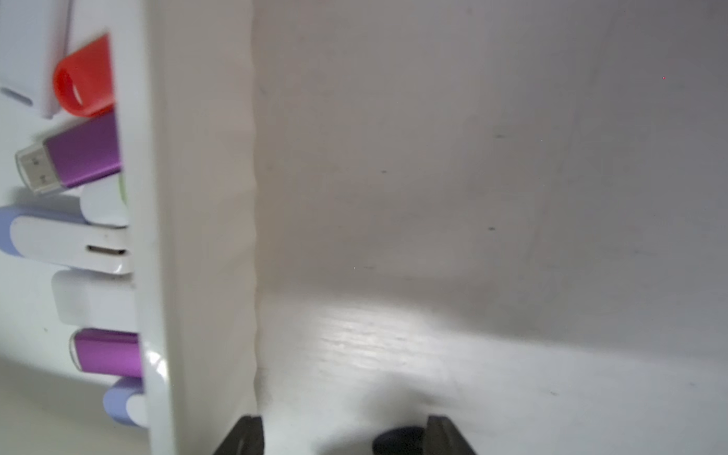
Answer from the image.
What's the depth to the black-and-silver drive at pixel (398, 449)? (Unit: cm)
Approximately 12.9 cm.
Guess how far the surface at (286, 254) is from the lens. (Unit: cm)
Approximately 12.0 cm.
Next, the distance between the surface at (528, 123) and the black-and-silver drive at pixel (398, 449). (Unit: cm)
Approximately 11.1 cm.
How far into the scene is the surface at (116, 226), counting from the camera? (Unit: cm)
Approximately 11.7 cm.
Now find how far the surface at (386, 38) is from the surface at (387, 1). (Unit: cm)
Approximately 0.9 cm.
